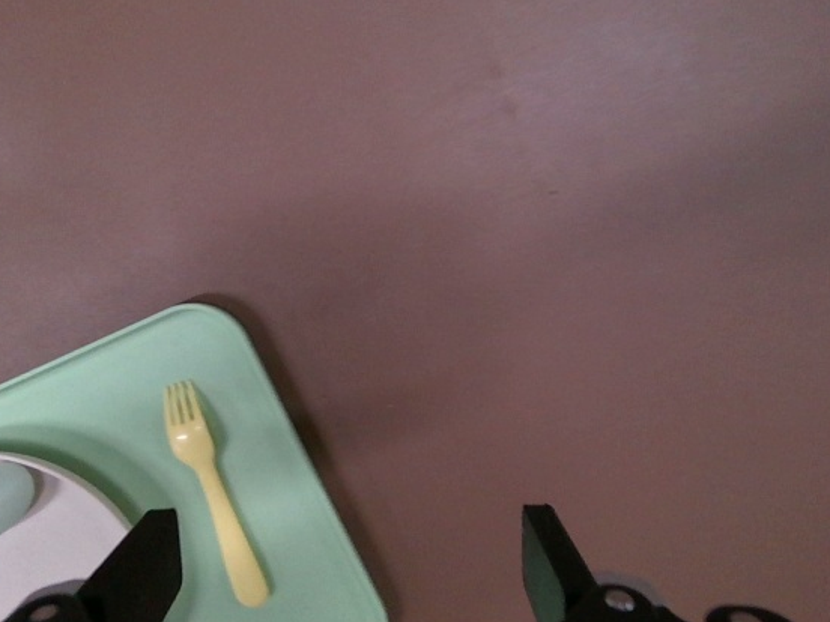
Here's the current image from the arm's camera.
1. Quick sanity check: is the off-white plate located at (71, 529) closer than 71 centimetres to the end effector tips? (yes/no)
yes
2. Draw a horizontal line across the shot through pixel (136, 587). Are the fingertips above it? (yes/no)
Yes.
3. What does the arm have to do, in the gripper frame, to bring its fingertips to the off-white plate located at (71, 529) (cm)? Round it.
Move the gripper 20 centimetres to the left, 11 centimetres down and 20 centimetres forward.
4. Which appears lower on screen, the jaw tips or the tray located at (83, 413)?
The jaw tips are lower in the photo.
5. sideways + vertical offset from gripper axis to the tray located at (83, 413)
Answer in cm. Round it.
Aligning the claw with the tray located at (83, 413) in the tool frame takes 18 centimetres to the left and 3 centimetres down.
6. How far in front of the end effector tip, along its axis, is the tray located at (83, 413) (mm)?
197 millimetres forward.
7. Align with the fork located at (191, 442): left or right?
Left, as far as I can tell.
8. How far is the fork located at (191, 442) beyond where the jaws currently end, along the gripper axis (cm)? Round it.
Roughly 19 centimetres ahead of the tips.
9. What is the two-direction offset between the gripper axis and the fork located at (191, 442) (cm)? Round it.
To center the fork located at (191, 442) on the tool axis, the gripper moves 11 centimetres to the left and 5 centimetres down.
